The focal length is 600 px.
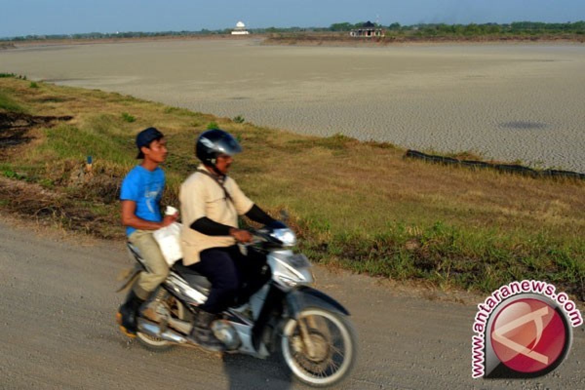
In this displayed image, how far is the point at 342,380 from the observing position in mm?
3688

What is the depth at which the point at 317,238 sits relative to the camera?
21.4 feet

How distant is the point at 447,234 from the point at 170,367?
11.0ft

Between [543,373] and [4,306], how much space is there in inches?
163

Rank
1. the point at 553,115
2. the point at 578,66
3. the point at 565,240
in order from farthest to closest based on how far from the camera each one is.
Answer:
the point at 578,66 → the point at 553,115 → the point at 565,240

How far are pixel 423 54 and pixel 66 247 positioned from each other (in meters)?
71.5

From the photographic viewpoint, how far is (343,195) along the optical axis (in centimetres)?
993

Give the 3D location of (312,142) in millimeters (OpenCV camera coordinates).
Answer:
(526, -1396, 15859)

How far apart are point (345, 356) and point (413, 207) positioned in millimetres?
5759

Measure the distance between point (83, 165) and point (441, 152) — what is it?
9.25 m

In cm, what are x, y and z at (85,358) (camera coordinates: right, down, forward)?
(-143, 113, 411)

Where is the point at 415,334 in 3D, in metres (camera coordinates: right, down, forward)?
(0.90, 1.02, 4.36)

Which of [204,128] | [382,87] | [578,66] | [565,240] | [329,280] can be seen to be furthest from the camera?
[578,66]

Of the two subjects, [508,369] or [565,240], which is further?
[565,240]

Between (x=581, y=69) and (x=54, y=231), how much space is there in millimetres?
43717

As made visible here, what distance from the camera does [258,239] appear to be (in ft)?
11.8

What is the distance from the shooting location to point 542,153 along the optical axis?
15.4 metres

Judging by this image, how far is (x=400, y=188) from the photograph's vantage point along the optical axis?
35.1 feet

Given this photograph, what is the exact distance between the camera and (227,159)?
365cm

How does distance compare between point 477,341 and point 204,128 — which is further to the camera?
point 204,128

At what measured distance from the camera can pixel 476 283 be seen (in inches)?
202

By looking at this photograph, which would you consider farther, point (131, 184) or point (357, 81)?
point (357, 81)

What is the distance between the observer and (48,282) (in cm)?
541
